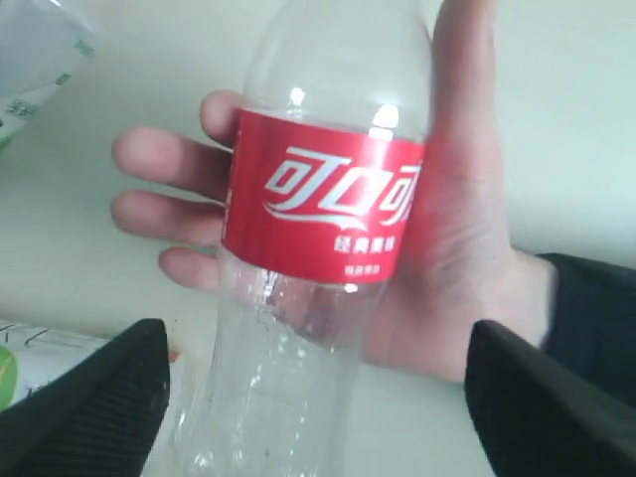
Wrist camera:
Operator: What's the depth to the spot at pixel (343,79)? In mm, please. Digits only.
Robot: 133
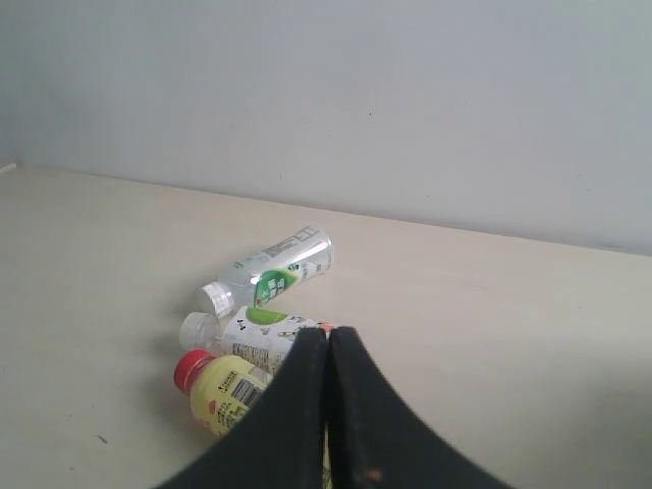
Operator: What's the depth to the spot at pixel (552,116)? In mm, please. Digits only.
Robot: 663
